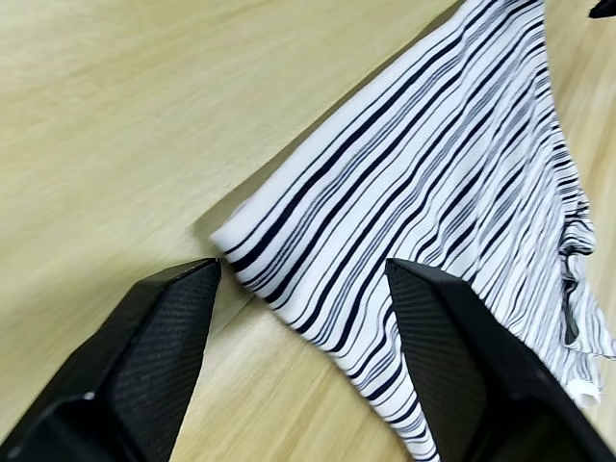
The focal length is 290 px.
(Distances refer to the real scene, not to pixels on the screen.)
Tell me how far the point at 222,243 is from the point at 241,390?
2.31 inches

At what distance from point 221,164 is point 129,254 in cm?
4.2

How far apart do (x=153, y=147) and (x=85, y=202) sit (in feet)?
0.08

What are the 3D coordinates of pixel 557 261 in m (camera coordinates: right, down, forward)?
(0.230, 0.012, 0.268)

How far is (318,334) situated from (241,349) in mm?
33

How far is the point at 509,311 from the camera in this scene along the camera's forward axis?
217 mm

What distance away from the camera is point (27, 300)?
7.6 cm

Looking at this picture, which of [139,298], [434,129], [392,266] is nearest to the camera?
[139,298]

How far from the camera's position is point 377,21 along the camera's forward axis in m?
0.15

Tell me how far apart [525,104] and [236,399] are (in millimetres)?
285

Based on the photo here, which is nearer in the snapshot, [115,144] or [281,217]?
[115,144]

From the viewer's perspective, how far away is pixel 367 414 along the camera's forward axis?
0.15m

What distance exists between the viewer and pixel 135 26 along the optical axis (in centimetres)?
8.9

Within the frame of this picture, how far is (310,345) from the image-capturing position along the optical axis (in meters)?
0.13

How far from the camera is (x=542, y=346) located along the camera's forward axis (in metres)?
0.24

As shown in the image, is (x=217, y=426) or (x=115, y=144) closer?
(x=115, y=144)

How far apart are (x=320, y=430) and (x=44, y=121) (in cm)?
15.2

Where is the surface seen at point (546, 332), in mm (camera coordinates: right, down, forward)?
(203, 72, 248)

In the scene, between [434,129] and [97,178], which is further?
[434,129]

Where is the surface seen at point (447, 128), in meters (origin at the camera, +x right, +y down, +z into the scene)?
(0.081, -0.070, 0.170)

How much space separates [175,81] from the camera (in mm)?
95

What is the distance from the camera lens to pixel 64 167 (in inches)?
3.15

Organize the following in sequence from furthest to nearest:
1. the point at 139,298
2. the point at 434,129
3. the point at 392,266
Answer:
the point at 434,129 > the point at 392,266 > the point at 139,298
